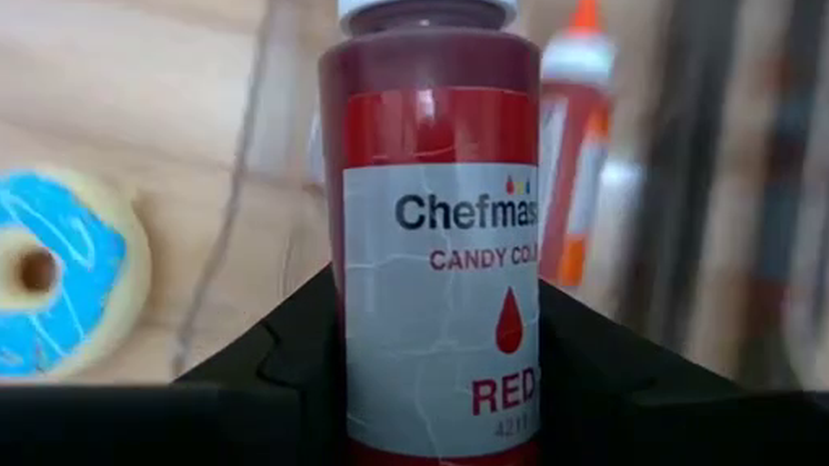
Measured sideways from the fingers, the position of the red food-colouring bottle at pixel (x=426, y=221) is 4 mm left.
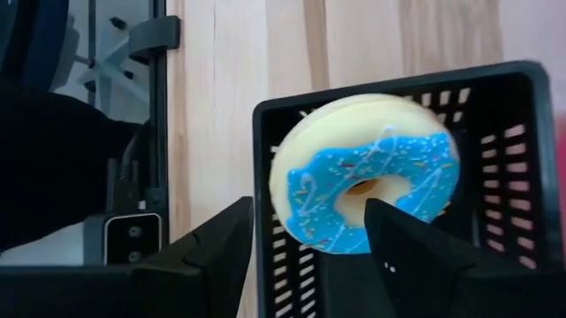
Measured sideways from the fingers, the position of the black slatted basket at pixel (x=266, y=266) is 19 mm left.
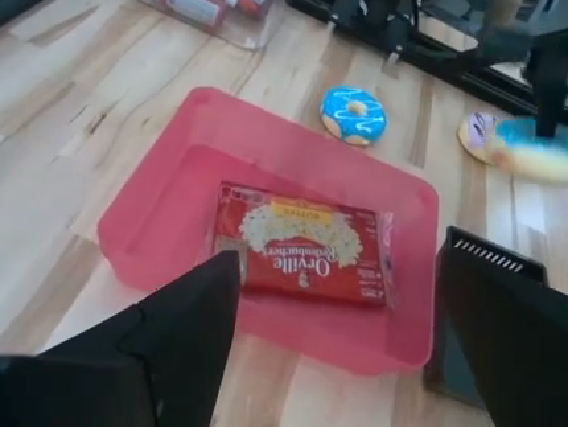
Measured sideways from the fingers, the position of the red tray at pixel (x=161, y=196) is 144 mm left.
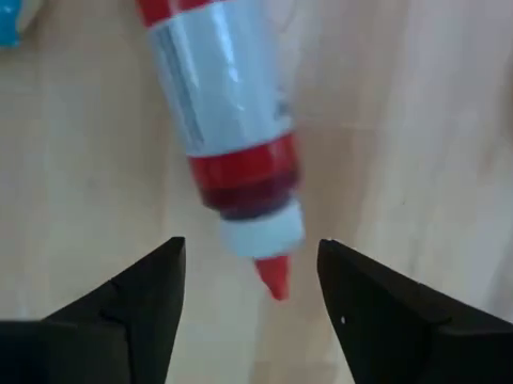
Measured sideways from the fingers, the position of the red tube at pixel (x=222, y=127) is 10 mm left.
